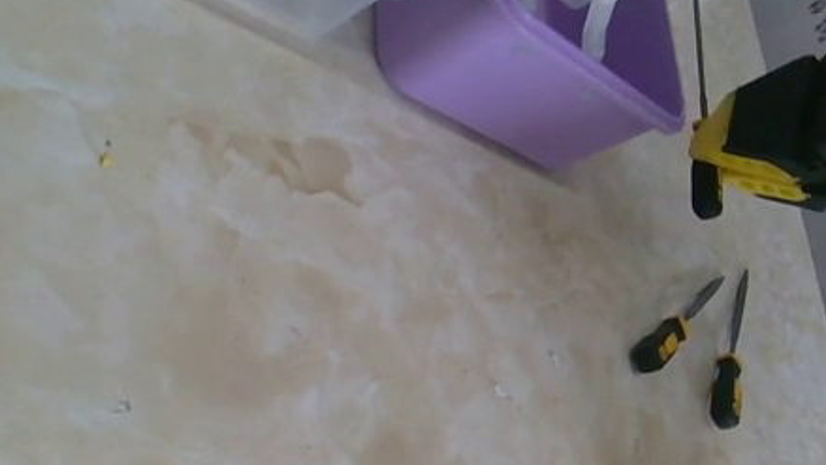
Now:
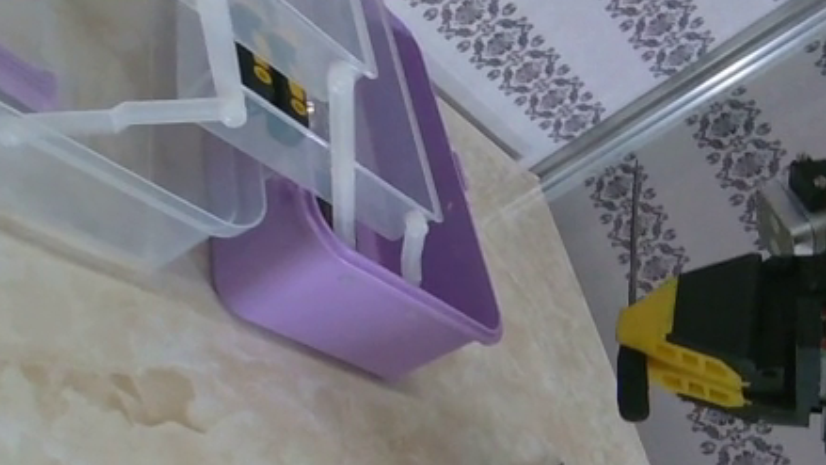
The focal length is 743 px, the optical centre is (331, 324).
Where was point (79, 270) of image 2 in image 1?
[241, 30]
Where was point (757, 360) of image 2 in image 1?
moved
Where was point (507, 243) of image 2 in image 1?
[692, 32]
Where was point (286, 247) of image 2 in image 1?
[457, 10]
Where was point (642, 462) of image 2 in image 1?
[811, 285]
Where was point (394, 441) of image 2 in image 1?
[548, 234]
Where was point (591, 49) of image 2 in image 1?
out of view
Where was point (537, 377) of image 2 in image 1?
hidden
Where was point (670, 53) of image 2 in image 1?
out of view
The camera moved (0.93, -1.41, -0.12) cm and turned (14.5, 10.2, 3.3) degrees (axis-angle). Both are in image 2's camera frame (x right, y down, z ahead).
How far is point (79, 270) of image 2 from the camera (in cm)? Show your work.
Match in image 1: (241, 30)
Lens distortion: small
Corrected for the turn = (241, 30) rotated by (-14.5, -10.2, -3.3) degrees = (101, 234)
Shift in y = 234 - 270 = -36 px
Pixels from centre = 234 - 324 = -90 px
Depth = (focal length * move down - pixels from centre * move ahead) / shift = (743 * (-1.41) - (-90) * (-0.12)) / (-36) = (-1047.63 - 10.8) / (-36) = -1058.43 / (-36) = 29.4 cm
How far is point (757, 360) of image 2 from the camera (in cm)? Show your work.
Match in image 1: it moved, so can't triangulate
Depth: about 31.1 cm
